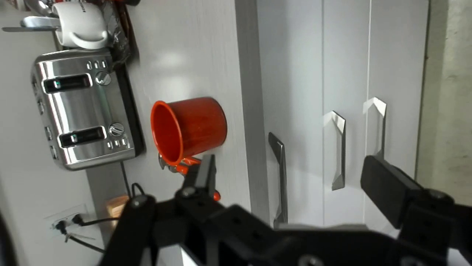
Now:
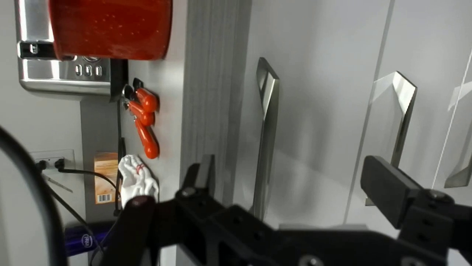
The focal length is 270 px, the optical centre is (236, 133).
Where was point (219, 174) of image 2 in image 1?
[267, 201]
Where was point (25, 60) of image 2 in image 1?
[65, 149]
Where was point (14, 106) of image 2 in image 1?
[29, 182]
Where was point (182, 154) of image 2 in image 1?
[251, 197]
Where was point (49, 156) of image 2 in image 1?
[66, 215]
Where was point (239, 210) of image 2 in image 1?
on the gripper
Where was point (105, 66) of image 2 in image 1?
[128, 137]
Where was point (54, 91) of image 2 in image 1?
[93, 165]
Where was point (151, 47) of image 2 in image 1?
[218, 144]
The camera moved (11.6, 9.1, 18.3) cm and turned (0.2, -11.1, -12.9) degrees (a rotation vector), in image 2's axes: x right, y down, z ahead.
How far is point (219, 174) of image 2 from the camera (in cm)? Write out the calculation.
Same point in image 1: (267, 201)
Lens distortion: small
Corrected for the turn = (267, 201) rotated by (-0.2, 11.1, 12.9) degrees = (304, 216)
Parallax in x = 304 - 219 = 85 px
Pixels from centre = 304 - 236 = 68 px
Depth = (focal length · move right - pixels from centre · move ahead) / parallax = (270 · 11.6 - 68 · 18.3) / 85 = (3132 - 1244.4) / 85 = 1887.6 / 85 = 22.2 cm
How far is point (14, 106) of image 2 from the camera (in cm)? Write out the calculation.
Same point in image 1: (29, 182)
Lens distortion: small
Corrected for the turn = (29, 182) rotated by (-0.2, 11.1, 12.9) degrees = (97, 141)
Parallax in x = 97 - 14 = 83 px
Pixels from centre = 97 - 236 = -139 px
Depth = (focal length · move right - pixels from centre · move ahead) / parallax = (270 · 11.6 - (-139) · 18.3) / 83 = (3132 - (-2543.7)) / 83 = 5675.7 / 83 = 68.4 cm
